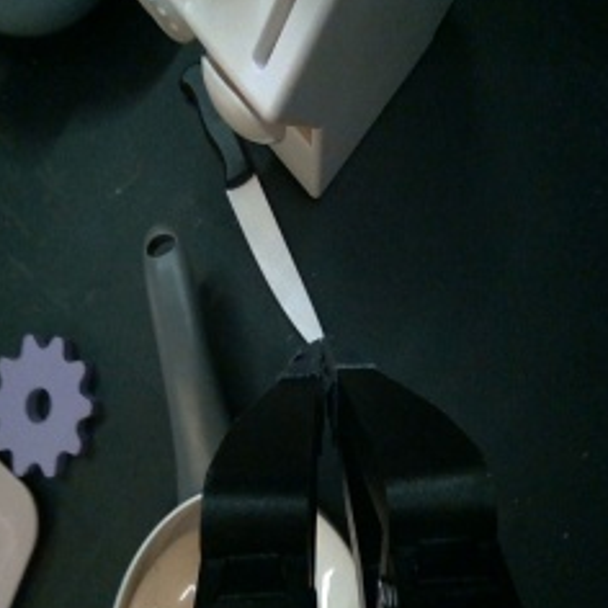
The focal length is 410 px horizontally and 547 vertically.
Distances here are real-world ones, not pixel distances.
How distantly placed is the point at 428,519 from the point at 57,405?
0.188 metres

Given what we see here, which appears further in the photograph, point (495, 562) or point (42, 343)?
point (42, 343)

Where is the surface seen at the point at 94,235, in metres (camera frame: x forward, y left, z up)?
(0.208, 0.108, 0.026)

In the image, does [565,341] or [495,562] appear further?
[565,341]

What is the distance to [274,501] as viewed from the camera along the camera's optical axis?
0.234ft

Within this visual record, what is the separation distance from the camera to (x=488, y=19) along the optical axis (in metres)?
0.214

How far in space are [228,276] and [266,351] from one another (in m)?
0.034

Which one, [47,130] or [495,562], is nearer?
[495,562]

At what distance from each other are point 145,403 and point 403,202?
0.486ft

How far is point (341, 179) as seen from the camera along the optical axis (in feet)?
0.678

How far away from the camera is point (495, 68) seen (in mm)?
210

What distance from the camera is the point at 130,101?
0.215m

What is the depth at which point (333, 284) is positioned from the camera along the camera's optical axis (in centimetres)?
20.1

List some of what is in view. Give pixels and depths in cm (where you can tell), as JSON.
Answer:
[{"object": "paring knife", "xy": [251, 209], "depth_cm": 20.5}, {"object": "knife block", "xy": [320, 60]}]

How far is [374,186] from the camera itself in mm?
205

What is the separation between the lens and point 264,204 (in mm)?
205

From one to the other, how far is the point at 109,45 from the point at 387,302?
7.15 inches

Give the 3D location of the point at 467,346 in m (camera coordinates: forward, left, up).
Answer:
(0.195, -0.079, -0.015)
